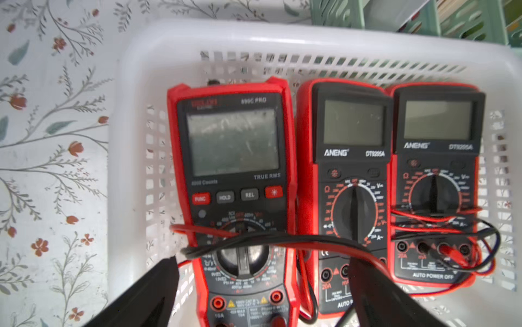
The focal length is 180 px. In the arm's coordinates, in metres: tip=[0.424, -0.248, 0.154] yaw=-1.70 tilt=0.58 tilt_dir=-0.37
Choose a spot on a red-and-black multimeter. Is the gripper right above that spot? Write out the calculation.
Red-and-black multimeter: at (231, 123)
Spot straight below the gripper: (254, 247)
Offset right in the image: about -0.016 m
Offset up in the image: about 0.076 m
Image right, in the arm's axes = (cos(yaw), sin(yaw)) = (cos(-1.70), sin(-1.70)) = (-0.129, -0.992)
Image up, in the arm's axes = (-sin(yaw), cos(yaw)) = (0.992, -0.129)
Move = offset right * image right + offset up * image up = -0.016 * (-0.129, -0.992) + 0.076 * (0.992, -0.129) = (0.077, 0.006) m
Target = tip + move = (0.424, -0.248) + (0.077, 0.006) = (0.501, -0.242) m
Distance to move = sqrt(0.077^2 + 0.006^2) = 0.077 m
Lined up (within 0.02 m)? 0.077 >= 0.02, so no
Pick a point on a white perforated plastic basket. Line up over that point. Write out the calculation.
White perforated plastic basket: at (187, 51)
Spot straight below the gripper: (254, 247)
Offset right in the image: about -0.050 m
Offset up in the image: about 0.134 m
Image right, in the arm's axes = (cos(yaw), sin(yaw)) = (cos(-1.70), sin(-1.70)) = (-0.129, -0.992)
Image up, in the arm's axes = (-sin(yaw), cos(yaw)) = (0.992, -0.129)
Move = offset right * image right + offset up * image up = -0.050 * (-0.129, -0.992) + 0.134 * (0.992, -0.129) = (0.139, 0.032) m
Target = tip + move = (0.424, -0.248) + (0.139, 0.032) = (0.563, -0.216) m
Distance to move = sqrt(0.139^2 + 0.032^2) = 0.143 m
Lined up to begin with (within 0.02 m)? 0.143 >= 0.02, so no
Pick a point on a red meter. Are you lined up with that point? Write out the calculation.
Red meter: at (439, 110)
Spot straight below the gripper: (254, 247)
Offset right in the image: about 0.177 m
Offset up in the image: about 0.102 m
Image right, in the arm's axes = (cos(yaw), sin(yaw)) = (cos(-1.70), sin(-1.70)) = (-0.129, -0.992)
Image up, in the arm's axes = (-sin(yaw), cos(yaw)) = (0.992, -0.129)
Move = offset right * image right + offset up * image up = 0.177 * (-0.129, -0.992) + 0.102 * (0.992, -0.129) = (0.078, -0.189) m
Target = tip + move = (0.424, -0.248) + (0.078, -0.189) = (0.502, -0.437) m
Distance to move = sqrt(0.078^2 + (-0.189)^2) = 0.204 m
Lined up (within 0.02 m)? 0.204 >= 0.02, so no
